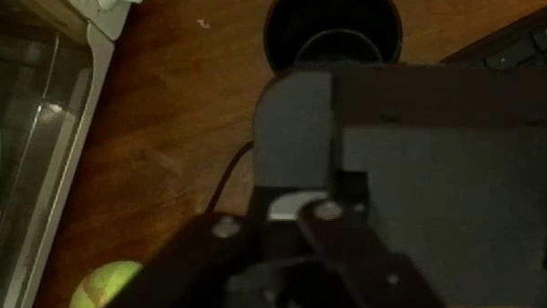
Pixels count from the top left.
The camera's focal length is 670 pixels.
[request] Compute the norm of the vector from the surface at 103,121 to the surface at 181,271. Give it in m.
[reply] About 0.409 meters.
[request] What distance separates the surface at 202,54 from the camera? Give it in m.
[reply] About 0.497 meters.
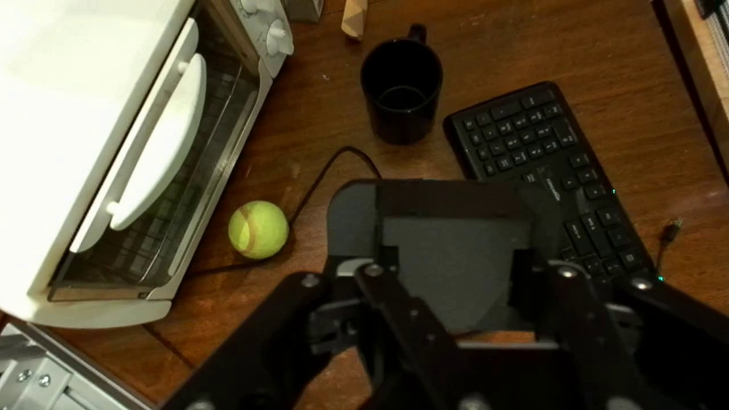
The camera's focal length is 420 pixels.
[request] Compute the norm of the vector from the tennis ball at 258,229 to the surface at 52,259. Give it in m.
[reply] About 0.176 meters.
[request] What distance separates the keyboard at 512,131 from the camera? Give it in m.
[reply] About 0.469 meters.
